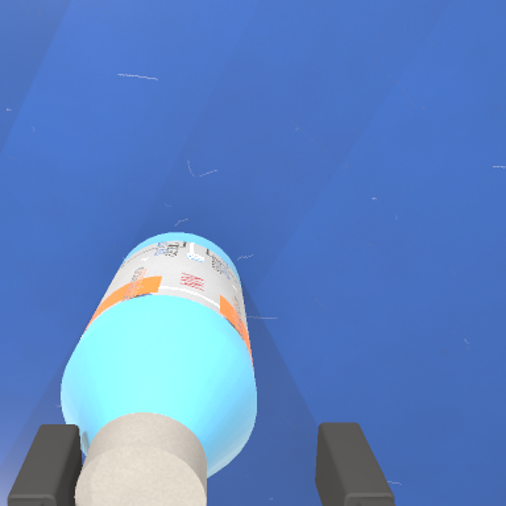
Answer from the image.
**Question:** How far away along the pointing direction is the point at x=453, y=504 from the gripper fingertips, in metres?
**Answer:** 0.108 metres

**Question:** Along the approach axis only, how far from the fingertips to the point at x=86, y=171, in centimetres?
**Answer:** 11.7 centimetres

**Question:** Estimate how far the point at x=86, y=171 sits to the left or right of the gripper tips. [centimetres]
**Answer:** 4.9 centimetres left

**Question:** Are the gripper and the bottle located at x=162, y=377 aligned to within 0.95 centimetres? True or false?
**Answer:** false

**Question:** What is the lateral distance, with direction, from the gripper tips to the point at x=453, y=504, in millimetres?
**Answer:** 132 millimetres right

